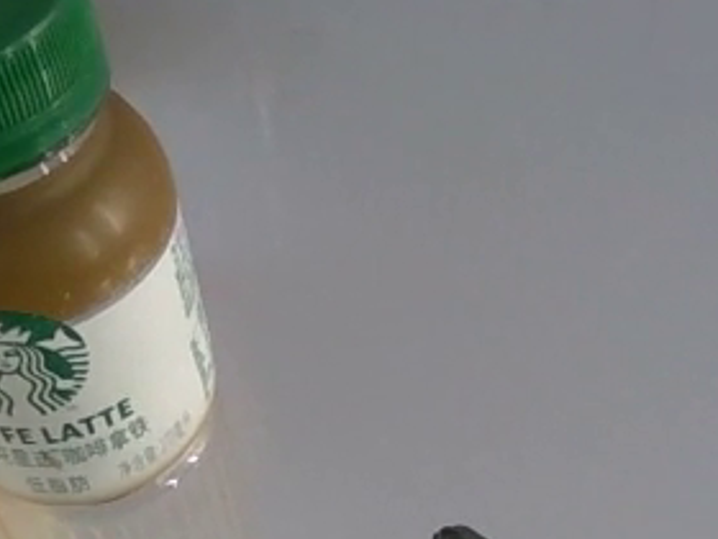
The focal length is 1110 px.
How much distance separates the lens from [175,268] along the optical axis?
0.585 feet

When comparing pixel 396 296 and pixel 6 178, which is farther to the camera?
pixel 396 296

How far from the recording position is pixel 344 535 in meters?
0.297

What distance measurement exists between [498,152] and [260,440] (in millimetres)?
97

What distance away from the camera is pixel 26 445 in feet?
0.590

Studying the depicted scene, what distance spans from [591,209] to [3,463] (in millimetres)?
117

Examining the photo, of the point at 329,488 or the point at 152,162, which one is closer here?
the point at 152,162

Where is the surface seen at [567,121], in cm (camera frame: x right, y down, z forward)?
(3.5, -2.5, 20.2)

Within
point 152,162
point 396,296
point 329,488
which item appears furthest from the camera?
point 329,488

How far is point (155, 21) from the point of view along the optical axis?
0.600 ft

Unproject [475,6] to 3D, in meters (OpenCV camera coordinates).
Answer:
(0.017, -0.041, 0.185)

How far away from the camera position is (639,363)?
0.818 ft

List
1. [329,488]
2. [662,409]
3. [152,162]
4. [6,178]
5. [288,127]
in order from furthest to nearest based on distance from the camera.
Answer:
[329,488] > [662,409] > [288,127] > [152,162] > [6,178]

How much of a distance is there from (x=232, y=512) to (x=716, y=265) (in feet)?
0.366

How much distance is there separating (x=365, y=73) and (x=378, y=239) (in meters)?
0.039

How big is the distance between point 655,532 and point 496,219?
126 mm

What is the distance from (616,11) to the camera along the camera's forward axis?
0.613ft

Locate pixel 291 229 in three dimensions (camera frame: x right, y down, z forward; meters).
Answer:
(-0.014, -0.007, 0.217)

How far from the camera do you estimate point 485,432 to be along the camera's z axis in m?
0.265

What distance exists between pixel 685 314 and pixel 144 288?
0.396 ft

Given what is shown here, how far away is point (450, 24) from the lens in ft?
0.615

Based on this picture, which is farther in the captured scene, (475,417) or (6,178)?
(475,417)

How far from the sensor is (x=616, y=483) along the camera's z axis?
28.3 cm
